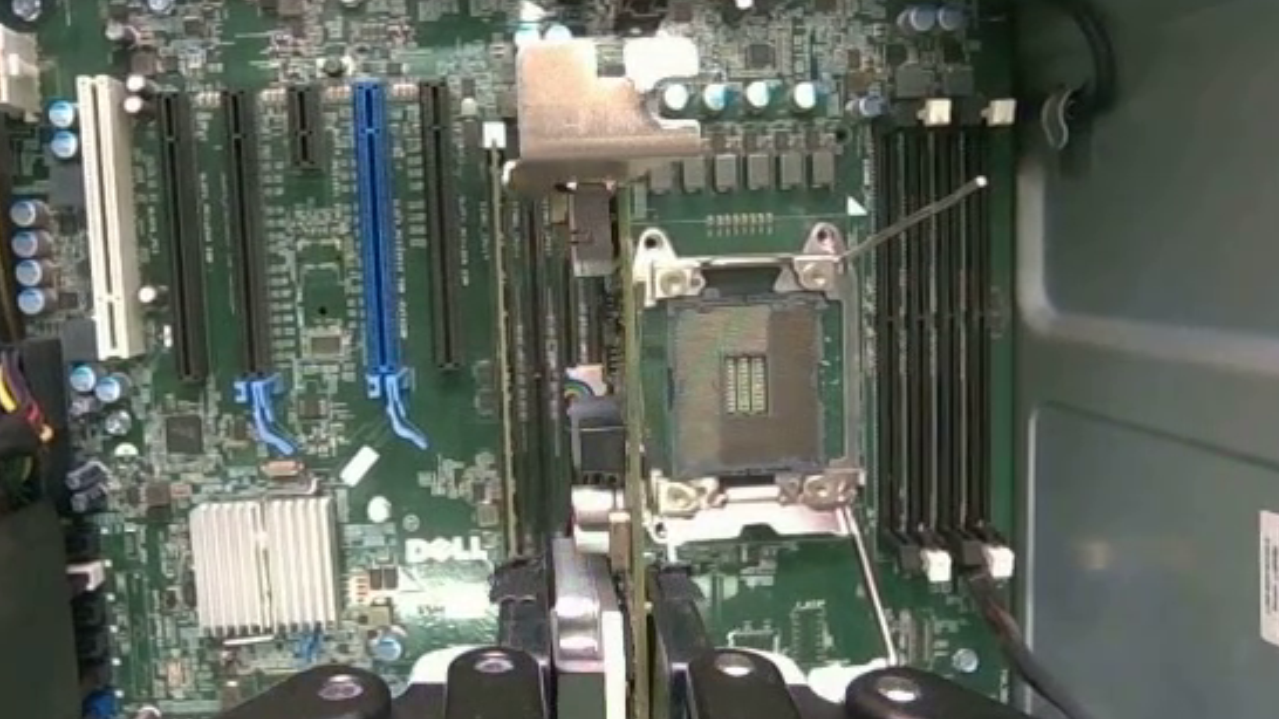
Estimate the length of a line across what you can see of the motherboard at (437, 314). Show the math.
Real size ≈ 30.8 cm
Endpoints: (55, 334), (1007, 286)
Size in the image = √((1007 − 55)² + (334 − 286)²) = 953 px
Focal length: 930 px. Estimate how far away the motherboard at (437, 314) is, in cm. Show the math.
Distance = focal length × real size / size in the image = 930 × 30.8 / 953 = 30.1 cm
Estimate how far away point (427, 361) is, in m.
0.297
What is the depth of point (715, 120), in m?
0.294
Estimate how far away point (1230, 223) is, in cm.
21.6
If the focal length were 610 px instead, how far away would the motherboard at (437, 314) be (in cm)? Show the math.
Distance = focal length × real size / size in the image = 610 × 30.8 / 953 = 19.7 cm
